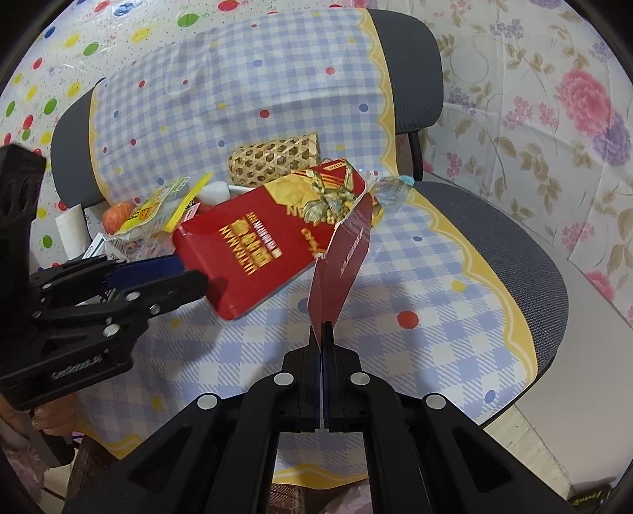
Give me the depth of the checked chair seat near (396,277). Answer in m. Tell me briefly.

Looks like 0.196 m.

Checking: how far is the torn red Ultraman box near (269,237) from my camera right now in m? Tell me briefly.

That's 0.188 m.

Estimate the camera's range to pixel (413,206). Answer in m. Tell me briefly.

Pixel (413,206) sits about 0.289 m away.

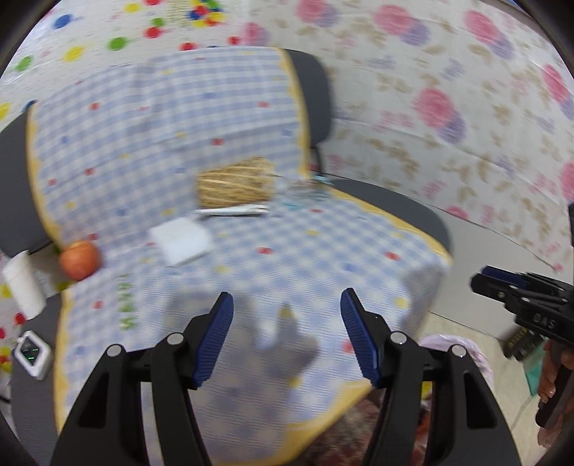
Give me the depth of the checked cloth near (287,250). Answer in m. Tell me briefly.

Looks like 0.300 m.

Checking: how far is pixel (453,202) from my camera right now in m? Tell me briefly.

That's 0.489 m.

Estimate the camera's range to pixel (277,56). Answer in m. Tell me briefly.

Pixel (277,56) sits about 0.379 m away.

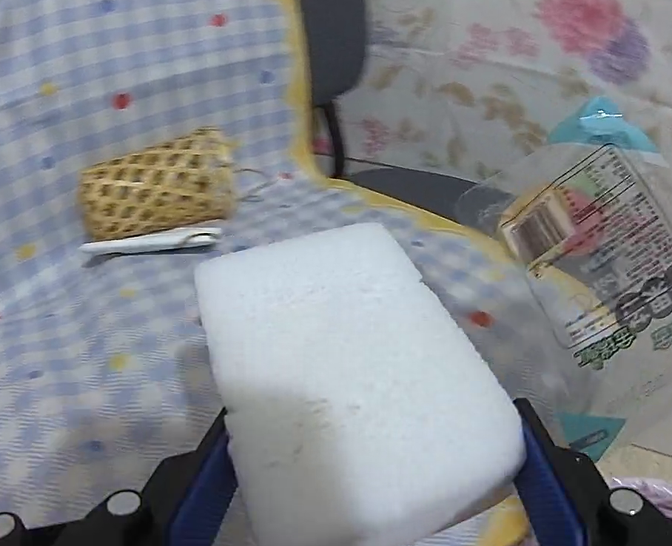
Give me the depth of the white foam block near (354,386). Answer in m. Tell me briefly.

Looks like 0.108 m.

Checking: how far is pixel (320,489) from my camera right now in m? Tell me briefly.

That's 0.089 m.

Estimate the camera's range to pixel (49,328). Answer in m. Tell me briefly.

Pixel (49,328) sits about 0.290 m away.

